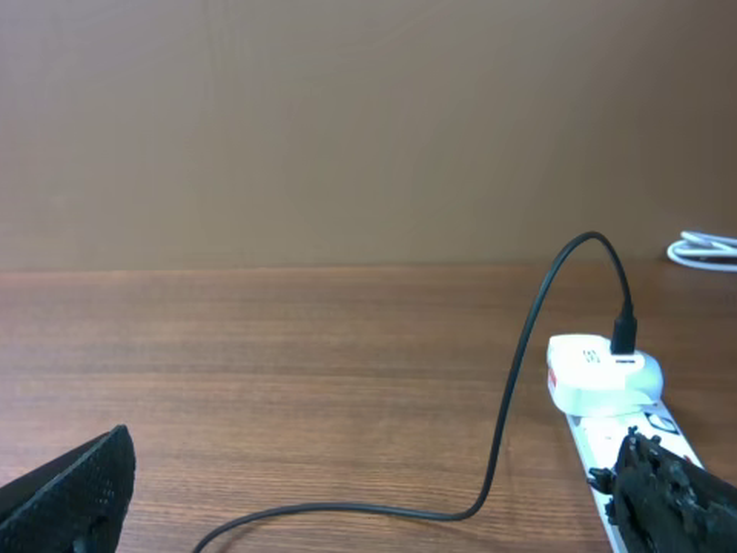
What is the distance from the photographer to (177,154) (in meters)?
0.60

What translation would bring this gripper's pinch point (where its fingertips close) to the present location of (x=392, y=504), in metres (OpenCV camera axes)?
(0.014, 0.105, 0.209)

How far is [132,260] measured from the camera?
67.1cm

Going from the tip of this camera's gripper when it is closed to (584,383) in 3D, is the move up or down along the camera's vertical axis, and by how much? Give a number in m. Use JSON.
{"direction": "down", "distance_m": 0.036}

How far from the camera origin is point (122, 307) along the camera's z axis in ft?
1.88

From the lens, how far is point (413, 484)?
316 millimetres

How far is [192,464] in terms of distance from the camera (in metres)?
0.34

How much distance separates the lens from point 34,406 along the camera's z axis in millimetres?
417

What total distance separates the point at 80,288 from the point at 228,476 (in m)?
0.42

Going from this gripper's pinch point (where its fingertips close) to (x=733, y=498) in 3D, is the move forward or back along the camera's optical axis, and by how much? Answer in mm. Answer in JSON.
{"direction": "back", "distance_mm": 28}

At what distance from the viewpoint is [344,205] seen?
60.9 cm

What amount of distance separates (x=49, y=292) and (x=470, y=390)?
0.53 m

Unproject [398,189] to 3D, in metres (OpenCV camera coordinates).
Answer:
(0.036, -0.104, 0.595)

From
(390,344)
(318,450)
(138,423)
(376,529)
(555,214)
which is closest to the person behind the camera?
(376,529)

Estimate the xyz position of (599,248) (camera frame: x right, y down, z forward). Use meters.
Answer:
(0.281, -0.035, 0.600)

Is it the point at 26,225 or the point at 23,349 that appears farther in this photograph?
the point at 26,225

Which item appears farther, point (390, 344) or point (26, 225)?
point (26, 225)

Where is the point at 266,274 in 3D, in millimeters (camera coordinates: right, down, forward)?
(-129, -3, 632)

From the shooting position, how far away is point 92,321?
54.6 cm

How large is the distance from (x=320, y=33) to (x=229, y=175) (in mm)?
197

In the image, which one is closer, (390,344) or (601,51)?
(390,344)

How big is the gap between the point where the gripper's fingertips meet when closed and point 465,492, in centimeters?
24.3

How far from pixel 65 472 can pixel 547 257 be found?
1.985 feet

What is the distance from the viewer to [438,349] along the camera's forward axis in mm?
454

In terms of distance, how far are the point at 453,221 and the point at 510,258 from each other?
0.09m

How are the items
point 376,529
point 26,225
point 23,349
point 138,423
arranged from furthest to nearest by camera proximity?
1. point 26,225
2. point 23,349
3. point 138,423
4. point 376,529

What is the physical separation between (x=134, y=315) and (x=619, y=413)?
48.6 cm
